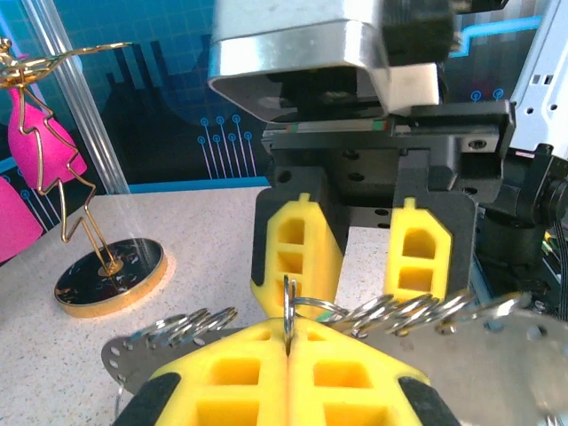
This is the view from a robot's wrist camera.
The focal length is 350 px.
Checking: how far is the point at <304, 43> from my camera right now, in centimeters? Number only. 7.6
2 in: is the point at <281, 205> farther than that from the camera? Yes
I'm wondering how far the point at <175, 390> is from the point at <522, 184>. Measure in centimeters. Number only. 37.9
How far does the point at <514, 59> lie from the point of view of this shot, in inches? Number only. 22.8
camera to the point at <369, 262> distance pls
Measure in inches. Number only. 18.2
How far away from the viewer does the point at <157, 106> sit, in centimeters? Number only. 75.4
